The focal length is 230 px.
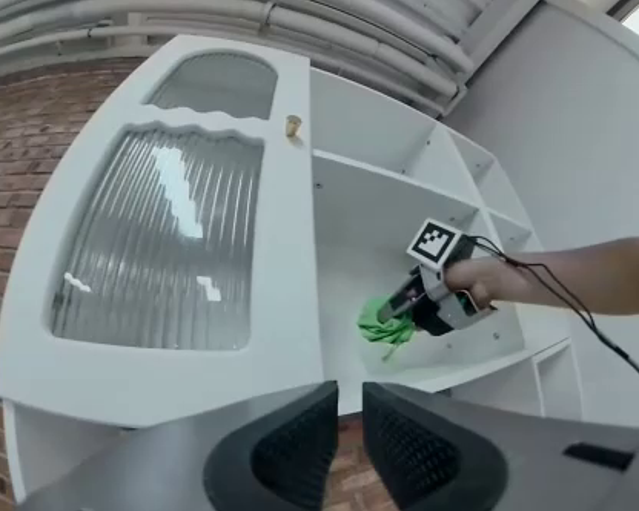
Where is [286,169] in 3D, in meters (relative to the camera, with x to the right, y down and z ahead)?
(-0.040, -0.101, 0.267)

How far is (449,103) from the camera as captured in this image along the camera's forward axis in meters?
1.092

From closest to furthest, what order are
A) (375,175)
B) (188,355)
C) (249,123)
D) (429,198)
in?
1. (188,355)
2. (249,123)
3. (375,175)
4. (429,198)

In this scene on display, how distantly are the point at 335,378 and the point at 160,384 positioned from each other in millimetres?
354

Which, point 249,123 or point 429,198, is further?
point 429,198

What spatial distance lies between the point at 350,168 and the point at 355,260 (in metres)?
0.266

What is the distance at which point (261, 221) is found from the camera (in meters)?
0.227

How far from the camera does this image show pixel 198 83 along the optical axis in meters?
0.308

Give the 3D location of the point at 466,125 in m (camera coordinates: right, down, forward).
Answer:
(0.887, -0.834, 1.174)

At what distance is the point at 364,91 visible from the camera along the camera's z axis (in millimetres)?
512

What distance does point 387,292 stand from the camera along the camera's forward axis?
0.554 metres

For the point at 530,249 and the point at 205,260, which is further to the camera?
the point at 530,249

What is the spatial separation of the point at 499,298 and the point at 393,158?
58.1 centimetres

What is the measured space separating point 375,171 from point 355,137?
347 mm

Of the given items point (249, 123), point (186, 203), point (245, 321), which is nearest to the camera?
point (245, 321)

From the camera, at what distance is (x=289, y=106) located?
330 mm

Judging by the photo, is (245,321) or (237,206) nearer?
(245,321)

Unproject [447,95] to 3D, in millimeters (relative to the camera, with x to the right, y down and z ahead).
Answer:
(686, -909, 1037)

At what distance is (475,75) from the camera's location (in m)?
1.087

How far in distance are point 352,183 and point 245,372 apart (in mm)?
316

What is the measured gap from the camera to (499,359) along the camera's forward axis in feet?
0.893

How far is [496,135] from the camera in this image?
977 mm

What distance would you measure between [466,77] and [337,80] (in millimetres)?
1221
